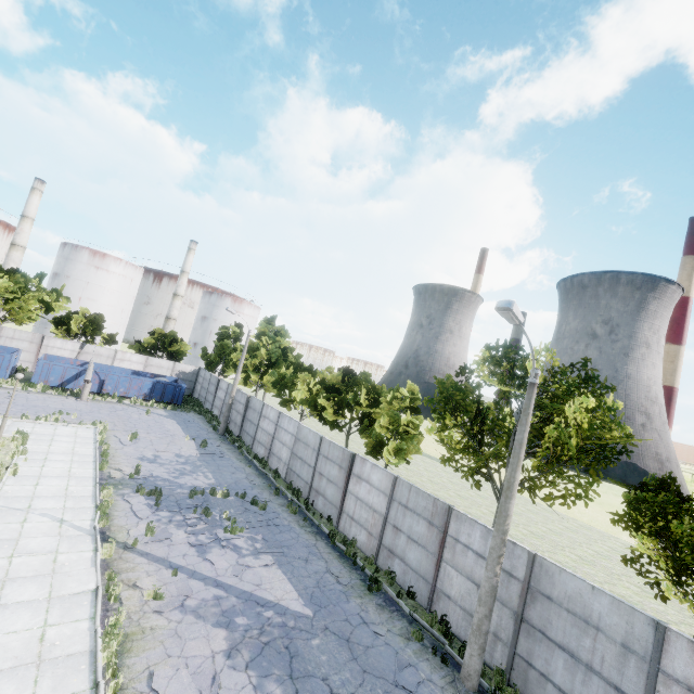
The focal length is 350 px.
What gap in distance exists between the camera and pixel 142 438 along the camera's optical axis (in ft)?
74.8

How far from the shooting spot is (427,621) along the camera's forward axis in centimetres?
1156

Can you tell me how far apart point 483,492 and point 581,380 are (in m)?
22.3

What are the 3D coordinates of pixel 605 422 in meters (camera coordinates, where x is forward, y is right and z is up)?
(13.63, 10.16, -2.96)

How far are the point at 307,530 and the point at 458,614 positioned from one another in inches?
279

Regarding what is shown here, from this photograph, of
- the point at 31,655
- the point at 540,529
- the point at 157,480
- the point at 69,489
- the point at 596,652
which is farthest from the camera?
the point at 540,529

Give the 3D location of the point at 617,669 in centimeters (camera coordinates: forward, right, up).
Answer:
(830, 647, -771)

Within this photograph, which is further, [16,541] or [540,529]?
[540,529]

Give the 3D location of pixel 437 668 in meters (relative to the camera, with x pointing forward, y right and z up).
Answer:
(9.88, 2.58, -9.16)

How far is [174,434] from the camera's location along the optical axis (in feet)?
83.7

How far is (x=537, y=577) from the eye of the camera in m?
10.0

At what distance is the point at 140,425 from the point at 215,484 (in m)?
10.8

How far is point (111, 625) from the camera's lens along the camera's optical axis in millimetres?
8016

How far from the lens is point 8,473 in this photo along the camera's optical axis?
14062 mm

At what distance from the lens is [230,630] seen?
935cm

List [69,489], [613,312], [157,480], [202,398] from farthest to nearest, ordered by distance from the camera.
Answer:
[613,312], [202,398], [157,480], [69,489]

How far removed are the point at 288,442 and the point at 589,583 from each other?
54.8 ft

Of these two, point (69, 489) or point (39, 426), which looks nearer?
point (69, 489)

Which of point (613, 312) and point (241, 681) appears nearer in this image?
point (241, 681)

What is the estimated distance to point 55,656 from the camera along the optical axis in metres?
7.49

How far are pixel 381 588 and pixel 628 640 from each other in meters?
7.33

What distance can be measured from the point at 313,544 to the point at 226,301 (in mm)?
65953

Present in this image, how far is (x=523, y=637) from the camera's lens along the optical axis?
9930 millimetres
